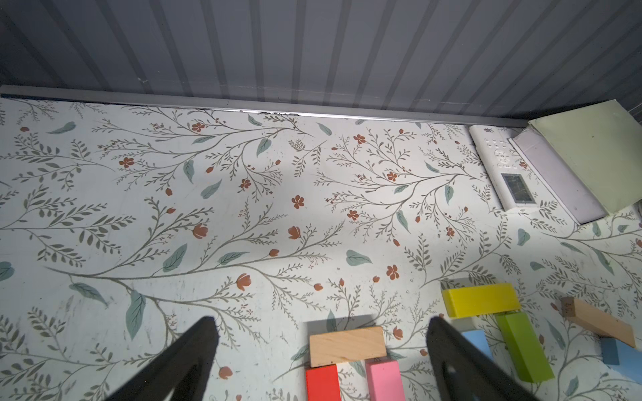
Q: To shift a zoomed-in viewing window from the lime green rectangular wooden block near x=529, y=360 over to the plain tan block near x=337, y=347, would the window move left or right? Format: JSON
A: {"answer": "left"}
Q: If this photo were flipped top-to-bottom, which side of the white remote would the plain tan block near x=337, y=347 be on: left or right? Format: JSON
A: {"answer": "left"}
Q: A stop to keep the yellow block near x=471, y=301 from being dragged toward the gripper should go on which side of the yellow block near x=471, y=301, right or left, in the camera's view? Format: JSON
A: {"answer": "left"}
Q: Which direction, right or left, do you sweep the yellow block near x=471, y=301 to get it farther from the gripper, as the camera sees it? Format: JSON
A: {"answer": "right"}
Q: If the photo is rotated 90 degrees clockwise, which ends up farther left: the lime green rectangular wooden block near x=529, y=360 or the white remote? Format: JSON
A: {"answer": "the lime green rectangular wooden block"}
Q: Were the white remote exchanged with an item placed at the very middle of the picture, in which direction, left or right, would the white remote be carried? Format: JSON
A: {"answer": "left"}
